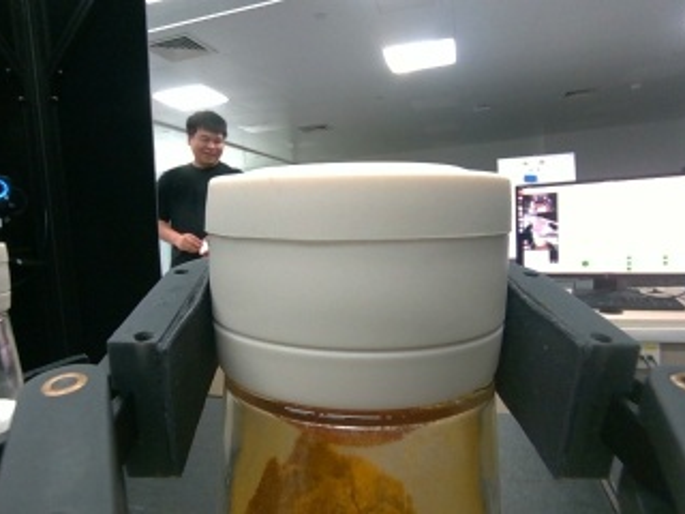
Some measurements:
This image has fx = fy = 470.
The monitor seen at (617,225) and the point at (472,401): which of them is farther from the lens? The monitor seen at (617,225).
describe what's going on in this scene a dark gripper is around the pale lid of a clear container with an orange-brown powder inside, seen up close. behind it, a man in a black t-shirt stands smiling on the left, and a computer screen sits on a desk on the right. the room looks like an office or lab with bright ceiling lights.
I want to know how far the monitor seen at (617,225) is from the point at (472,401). 1.73 meters.
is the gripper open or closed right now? closed around a pale lid
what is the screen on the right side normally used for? it's used for showing what's on a computer.
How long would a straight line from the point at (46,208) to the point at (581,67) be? 4.05 meters.
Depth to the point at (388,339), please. 0.07 meters.
